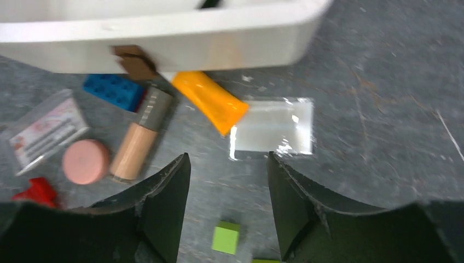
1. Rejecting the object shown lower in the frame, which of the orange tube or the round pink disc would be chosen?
the orange tube
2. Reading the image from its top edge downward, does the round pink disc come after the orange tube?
yes
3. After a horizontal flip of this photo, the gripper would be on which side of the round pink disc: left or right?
left
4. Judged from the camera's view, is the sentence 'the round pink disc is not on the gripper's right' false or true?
true
